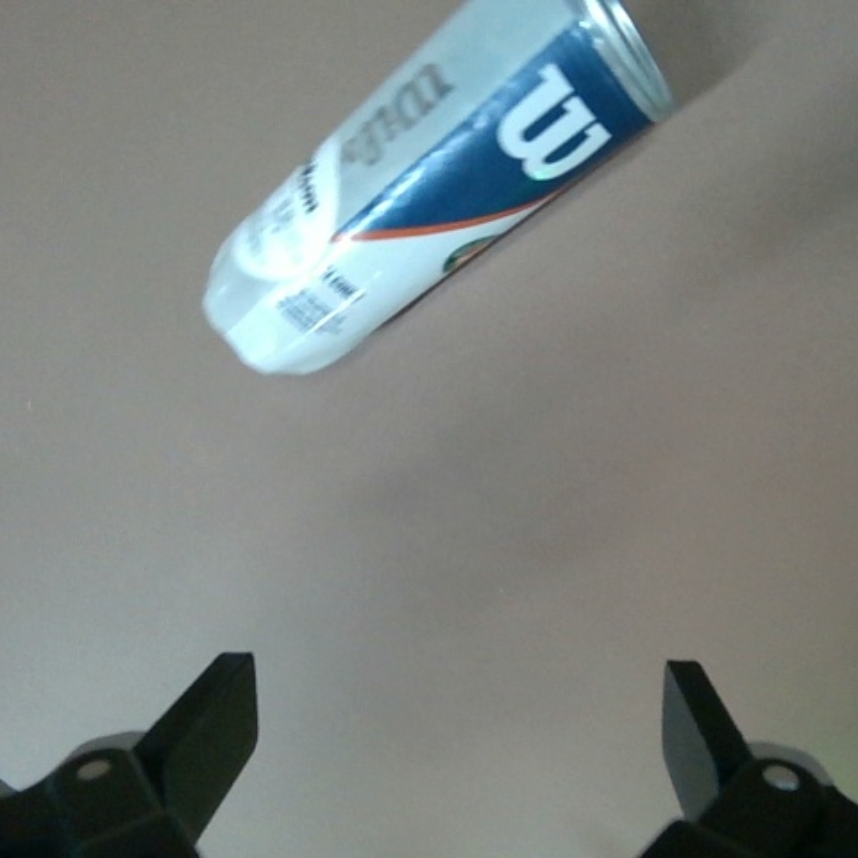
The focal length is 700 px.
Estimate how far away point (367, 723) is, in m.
0.540
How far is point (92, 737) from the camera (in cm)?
67.6
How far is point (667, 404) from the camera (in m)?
0.343
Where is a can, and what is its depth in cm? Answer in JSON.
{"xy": [524, 93], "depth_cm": 22.6}
